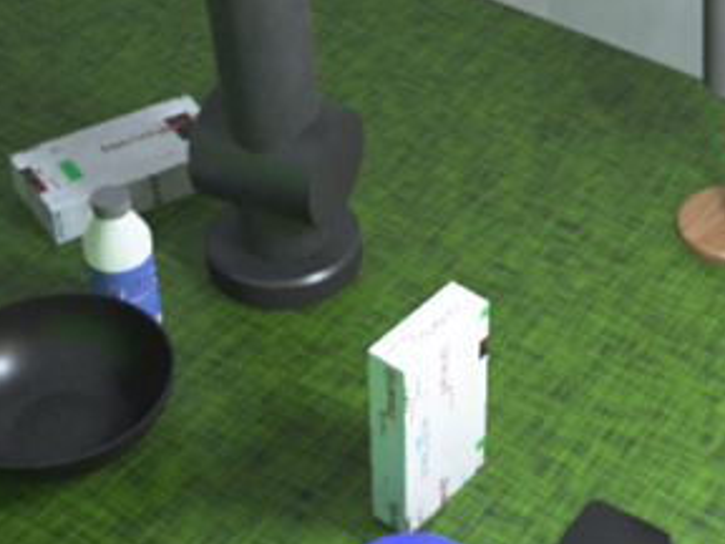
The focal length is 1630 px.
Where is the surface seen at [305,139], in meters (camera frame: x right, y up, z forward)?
(-0.046, 0.109, 1.363)

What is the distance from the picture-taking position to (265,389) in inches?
54.73

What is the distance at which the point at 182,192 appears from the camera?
1576 mm

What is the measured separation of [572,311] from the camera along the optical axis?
1.445 meters

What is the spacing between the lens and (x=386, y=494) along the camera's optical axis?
49.45 inches

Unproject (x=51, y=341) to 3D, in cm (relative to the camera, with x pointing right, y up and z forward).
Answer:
(-25.0, -5.5, 140.4)

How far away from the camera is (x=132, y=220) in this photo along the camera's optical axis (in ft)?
4.492

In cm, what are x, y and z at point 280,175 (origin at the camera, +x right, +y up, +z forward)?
(-6.6, 8.0, 136.8)

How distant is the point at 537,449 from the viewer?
1327mm

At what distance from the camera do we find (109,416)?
1.369 meters

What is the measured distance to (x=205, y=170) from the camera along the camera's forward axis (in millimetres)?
1399

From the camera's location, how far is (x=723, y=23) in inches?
48.67
